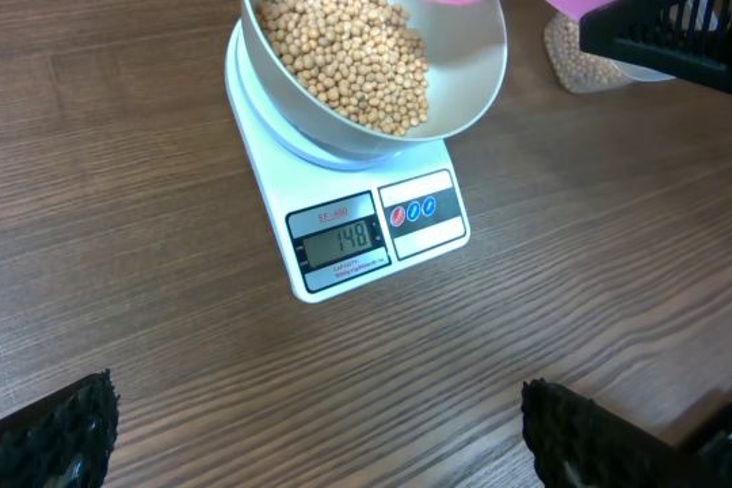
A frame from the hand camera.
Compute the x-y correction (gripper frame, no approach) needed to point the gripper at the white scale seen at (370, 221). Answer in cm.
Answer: Go 3 centimetres right and 5 centimetres down.
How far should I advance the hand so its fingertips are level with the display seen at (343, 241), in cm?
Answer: 20 centimetres.
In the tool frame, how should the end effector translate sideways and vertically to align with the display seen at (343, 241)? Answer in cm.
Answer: In the end effector's frame, pointing the fingers straight at the display seen at (343, 241) calls for a shift of 1 centimetre right and 6 centimetres down.
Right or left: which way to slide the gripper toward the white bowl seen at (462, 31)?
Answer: Easy: right.
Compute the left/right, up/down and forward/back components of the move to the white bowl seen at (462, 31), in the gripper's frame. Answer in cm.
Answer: Move the gripper 9 centimetres right, 7 centimetres up and 26 centimetres forward.
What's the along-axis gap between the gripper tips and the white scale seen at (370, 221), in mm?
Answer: About 216 millimetres, forward only.
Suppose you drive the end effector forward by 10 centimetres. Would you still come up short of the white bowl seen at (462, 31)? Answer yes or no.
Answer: yes
